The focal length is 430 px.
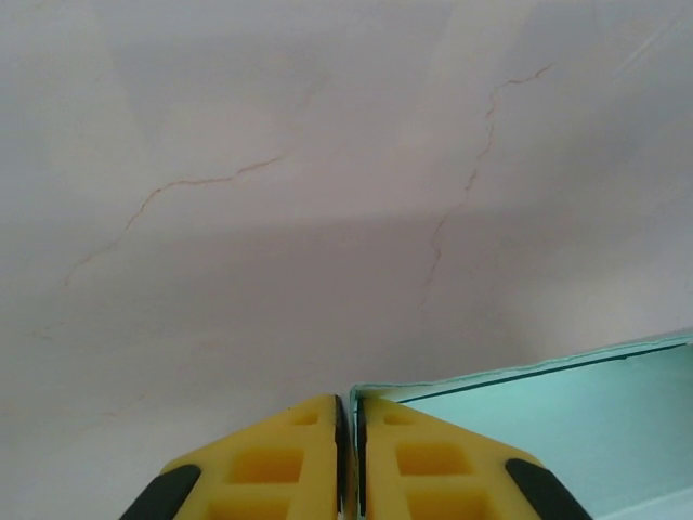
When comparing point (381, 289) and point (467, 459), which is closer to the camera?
point (467, 459)

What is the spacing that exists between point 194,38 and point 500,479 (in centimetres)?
29.3

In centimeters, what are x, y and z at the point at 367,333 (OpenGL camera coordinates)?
(1.1, -3.8, -22.0)

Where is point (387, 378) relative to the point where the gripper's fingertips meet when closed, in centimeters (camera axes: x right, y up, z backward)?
(1.8, -2.5, -12.0)

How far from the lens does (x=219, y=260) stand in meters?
0.218

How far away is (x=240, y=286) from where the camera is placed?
0.705ft

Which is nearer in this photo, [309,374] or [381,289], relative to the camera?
[309,374]

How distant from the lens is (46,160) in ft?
0.714

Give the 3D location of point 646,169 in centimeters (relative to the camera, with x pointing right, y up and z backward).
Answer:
(21.9, 6.6, -30.8)

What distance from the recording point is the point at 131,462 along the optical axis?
17.8 centimetres

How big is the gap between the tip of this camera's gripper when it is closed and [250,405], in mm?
116

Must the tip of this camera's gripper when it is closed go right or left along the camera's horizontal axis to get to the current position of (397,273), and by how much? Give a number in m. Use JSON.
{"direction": "right", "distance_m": 0.026}

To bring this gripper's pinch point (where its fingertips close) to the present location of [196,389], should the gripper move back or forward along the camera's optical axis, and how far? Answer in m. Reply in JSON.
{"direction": "forward", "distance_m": 0.100}

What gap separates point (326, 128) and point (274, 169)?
45mm

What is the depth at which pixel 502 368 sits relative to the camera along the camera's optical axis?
227 mm

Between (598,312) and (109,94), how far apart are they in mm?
312

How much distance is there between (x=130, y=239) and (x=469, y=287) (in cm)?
18.2

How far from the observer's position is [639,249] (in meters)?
0.278

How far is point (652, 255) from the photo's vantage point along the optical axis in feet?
0.916

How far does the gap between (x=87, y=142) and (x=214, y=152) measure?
66 millimetres

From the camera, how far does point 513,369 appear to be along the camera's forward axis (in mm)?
227

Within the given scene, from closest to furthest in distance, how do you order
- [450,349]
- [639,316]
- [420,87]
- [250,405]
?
[250,405] < [450,349] < [639,316] < [420,87]

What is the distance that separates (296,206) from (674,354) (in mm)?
244

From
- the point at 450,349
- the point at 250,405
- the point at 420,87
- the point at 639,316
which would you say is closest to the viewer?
the point at 250,405

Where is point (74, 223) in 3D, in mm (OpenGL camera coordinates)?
(-135, 18, -209)

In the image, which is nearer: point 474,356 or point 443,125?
point 474,356

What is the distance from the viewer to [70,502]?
0.169m
